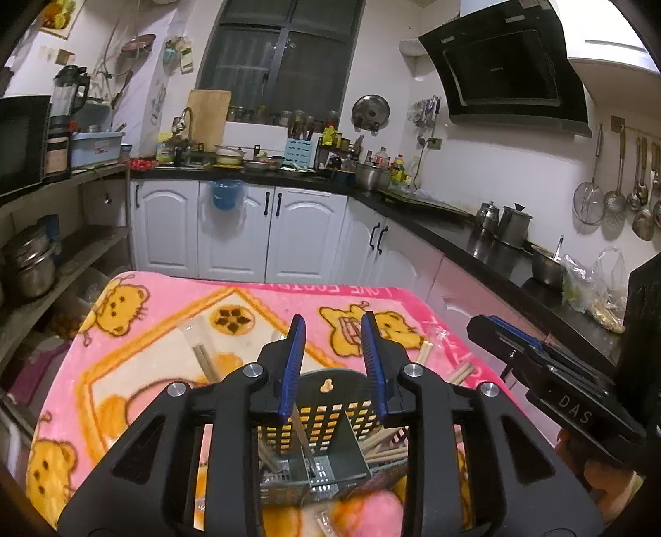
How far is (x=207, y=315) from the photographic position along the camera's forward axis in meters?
0.447

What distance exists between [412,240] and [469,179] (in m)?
0.726

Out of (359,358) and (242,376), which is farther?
(359,358)

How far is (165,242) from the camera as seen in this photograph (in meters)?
1.224

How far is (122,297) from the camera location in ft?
1.314

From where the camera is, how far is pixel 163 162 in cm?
119.8

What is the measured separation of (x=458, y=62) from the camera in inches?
35.05

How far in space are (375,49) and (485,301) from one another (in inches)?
81.06

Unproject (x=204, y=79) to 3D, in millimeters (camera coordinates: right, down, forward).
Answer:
(-954, -1396, 1385)

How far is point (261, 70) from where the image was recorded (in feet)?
5.002

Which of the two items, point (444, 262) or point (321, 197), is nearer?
point (444, 262)

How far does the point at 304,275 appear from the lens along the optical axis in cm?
155.1

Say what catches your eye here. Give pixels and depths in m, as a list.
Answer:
- black perforated utensil holder [331,413]: 0.211 m
- chopstick [304,440]: 0.176 m

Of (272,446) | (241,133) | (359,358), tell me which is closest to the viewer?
(272,446)

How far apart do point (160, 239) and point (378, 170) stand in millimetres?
1309

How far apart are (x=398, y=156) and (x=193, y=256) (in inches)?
65.09

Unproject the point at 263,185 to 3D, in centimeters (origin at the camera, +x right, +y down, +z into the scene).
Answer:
(-34.7, -40.5, 126.0)

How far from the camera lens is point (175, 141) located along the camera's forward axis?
1.255 metres
